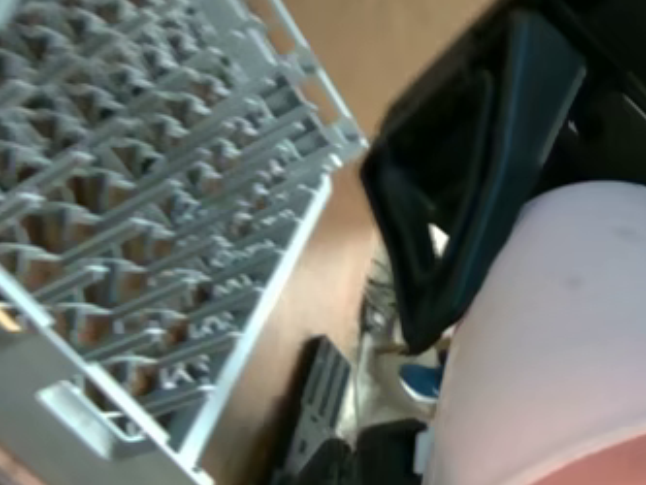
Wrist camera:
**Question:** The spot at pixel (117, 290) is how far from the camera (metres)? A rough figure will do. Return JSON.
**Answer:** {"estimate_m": 0.49}

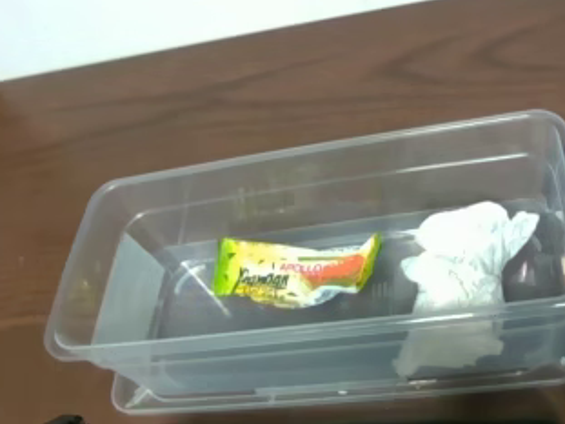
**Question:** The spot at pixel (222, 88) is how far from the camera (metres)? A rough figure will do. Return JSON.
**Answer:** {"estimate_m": 0.63}

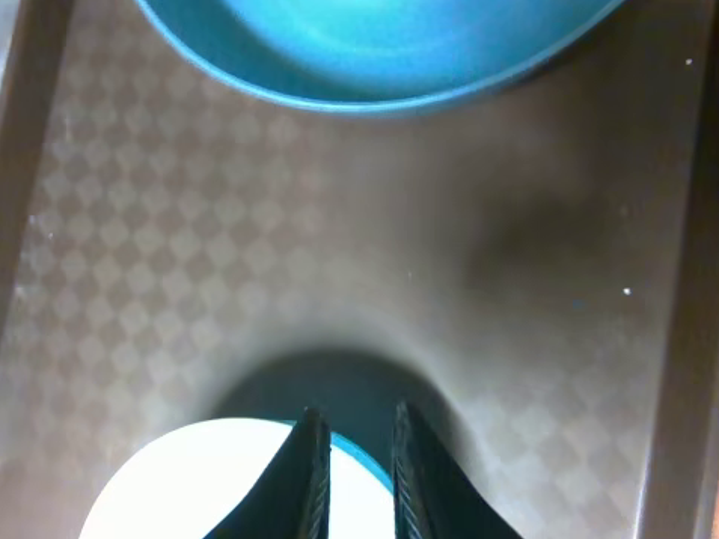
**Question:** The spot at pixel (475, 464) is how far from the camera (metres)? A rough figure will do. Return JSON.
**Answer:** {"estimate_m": 0.18}

